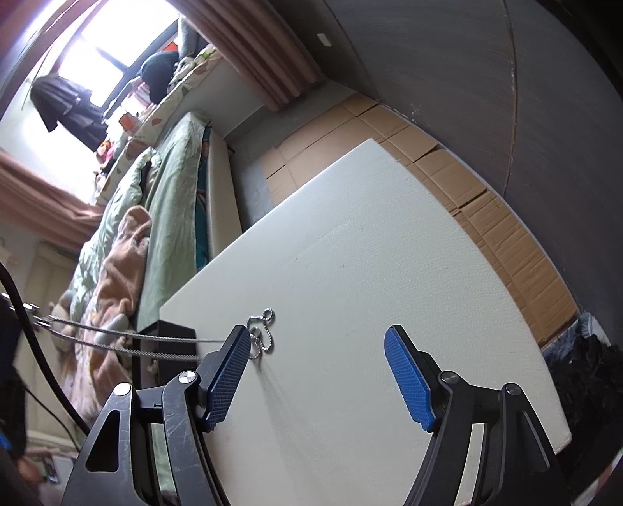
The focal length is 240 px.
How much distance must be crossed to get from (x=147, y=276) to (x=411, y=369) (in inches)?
22.70

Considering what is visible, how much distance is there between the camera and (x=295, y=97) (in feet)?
4.38

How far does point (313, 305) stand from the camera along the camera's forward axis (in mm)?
218

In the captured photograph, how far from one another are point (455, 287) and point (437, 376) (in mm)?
108

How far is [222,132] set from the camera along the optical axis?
1.43 meters

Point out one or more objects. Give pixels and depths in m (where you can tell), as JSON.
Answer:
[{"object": "silver ball chain", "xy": [262, 331]}, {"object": "table", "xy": [351, 273], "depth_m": 0.210}, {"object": "steel cable", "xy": [118, 332]}, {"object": "black box", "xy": [164, 346], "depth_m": 0.241}]

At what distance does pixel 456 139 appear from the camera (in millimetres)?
586

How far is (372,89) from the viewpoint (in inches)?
34.61

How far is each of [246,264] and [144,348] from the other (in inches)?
8.79

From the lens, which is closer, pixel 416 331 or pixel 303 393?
pixel 416 331

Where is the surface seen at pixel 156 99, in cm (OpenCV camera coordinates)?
(-114.9, -121.9, 112.3)

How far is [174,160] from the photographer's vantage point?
2.459 ft

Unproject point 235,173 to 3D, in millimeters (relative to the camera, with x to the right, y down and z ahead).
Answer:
(-481, -575, 1323)

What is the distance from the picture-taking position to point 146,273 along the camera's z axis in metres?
0.47

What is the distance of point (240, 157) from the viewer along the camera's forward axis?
1.38 metres

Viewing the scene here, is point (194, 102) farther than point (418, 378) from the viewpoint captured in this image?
Yes

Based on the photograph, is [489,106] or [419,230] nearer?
[419,230]

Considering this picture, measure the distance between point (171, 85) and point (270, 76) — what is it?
29.35 inches
